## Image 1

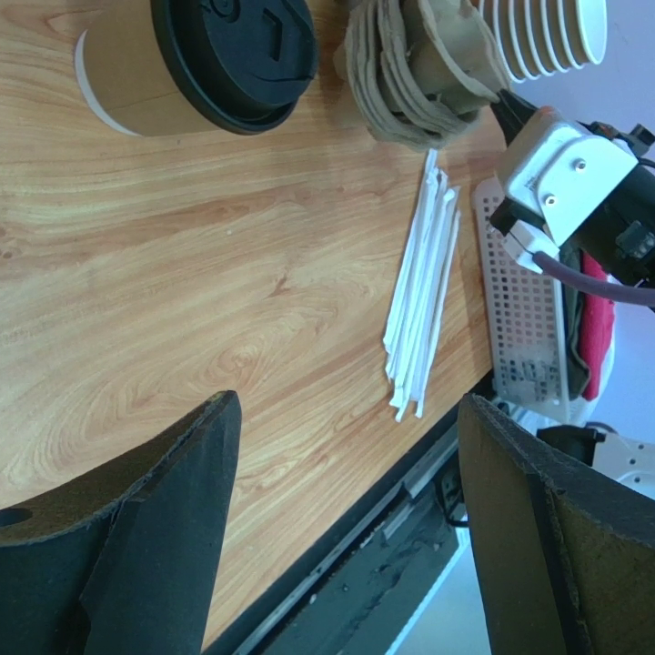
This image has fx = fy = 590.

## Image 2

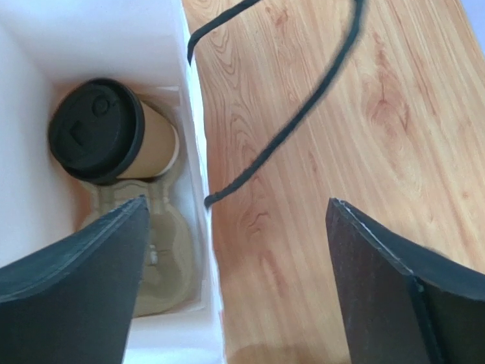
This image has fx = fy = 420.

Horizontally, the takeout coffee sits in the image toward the left.
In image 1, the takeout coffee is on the left.
